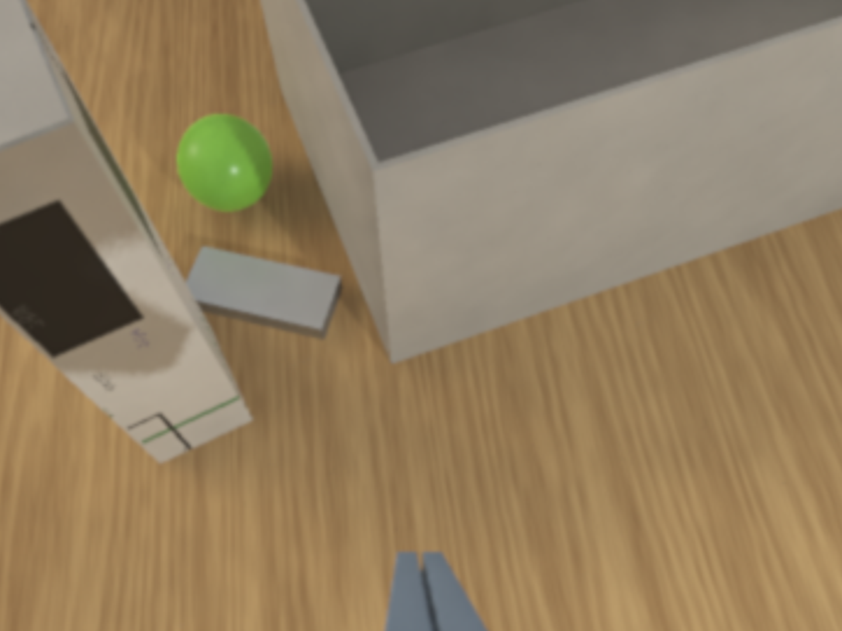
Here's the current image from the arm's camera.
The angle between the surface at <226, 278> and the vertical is 90 deg.
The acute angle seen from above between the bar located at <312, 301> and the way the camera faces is 75 deg.
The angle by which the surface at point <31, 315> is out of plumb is 0 deg.
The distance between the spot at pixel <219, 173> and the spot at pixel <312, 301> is 7cm.
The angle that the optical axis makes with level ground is 61 deg.
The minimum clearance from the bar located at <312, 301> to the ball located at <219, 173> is 2cm.
